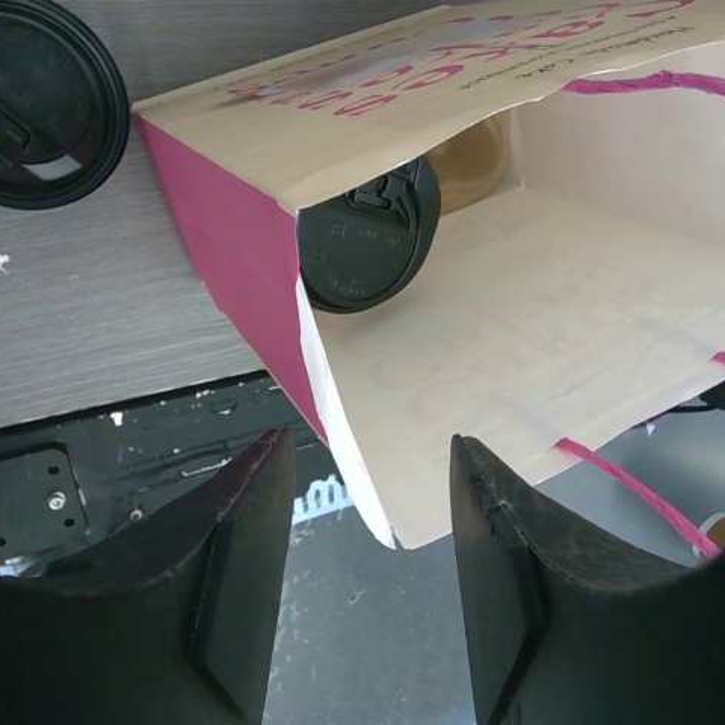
(1) Is the tool tip left of the paper bag located at (x=662, y=245)? (yes/no)
Solution: yes
(2) What's the along-axis gap between the gripper tips and the paper bag located at (x=662, y=245)? Report lengths in inches.
Solution: 6.2
